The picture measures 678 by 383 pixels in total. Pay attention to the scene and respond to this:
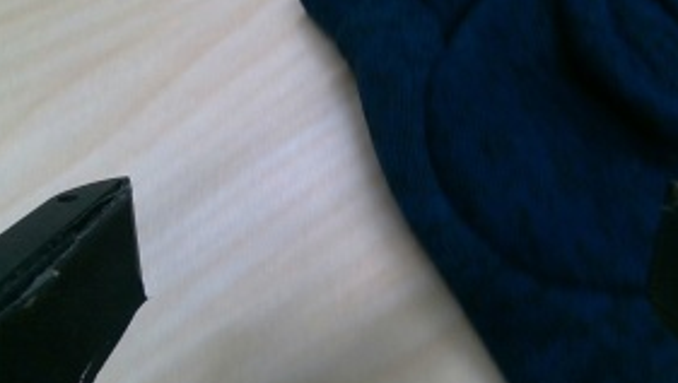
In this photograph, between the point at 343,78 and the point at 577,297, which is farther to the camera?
the point at 343,78

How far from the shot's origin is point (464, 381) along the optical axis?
130 millimetres

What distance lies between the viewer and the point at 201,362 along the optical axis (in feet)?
0.417

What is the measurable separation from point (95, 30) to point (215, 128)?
5.4cm

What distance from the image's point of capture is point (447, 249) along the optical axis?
0.453 ft

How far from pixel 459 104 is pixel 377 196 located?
0.126ft

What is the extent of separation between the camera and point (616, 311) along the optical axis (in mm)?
123

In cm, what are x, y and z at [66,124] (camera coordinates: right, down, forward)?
(-7.8, -1.9, 14.9)

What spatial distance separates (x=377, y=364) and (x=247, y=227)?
49 mm

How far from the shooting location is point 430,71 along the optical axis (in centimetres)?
16.0

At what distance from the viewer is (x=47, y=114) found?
15.0 cm

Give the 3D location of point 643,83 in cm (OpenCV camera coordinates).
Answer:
(9.5, -3.4, 16.0)

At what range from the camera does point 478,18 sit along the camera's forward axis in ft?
0.558

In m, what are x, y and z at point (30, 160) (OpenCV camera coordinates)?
(-0.085, -0.009, 0.144)

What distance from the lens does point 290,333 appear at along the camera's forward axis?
131 millimetres

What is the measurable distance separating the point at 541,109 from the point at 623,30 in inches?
1.73

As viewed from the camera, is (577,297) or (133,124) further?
(133,124)

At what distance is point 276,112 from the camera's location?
0.156m

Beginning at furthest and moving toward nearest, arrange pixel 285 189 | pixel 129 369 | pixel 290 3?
pixel 290 3 → pixel 285 189 → pixel 129 369

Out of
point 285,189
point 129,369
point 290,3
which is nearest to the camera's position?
point 129,369

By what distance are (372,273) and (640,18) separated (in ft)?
0.417

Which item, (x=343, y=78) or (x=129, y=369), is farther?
(x=343, y=78)

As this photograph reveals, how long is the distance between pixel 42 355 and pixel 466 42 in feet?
0.475
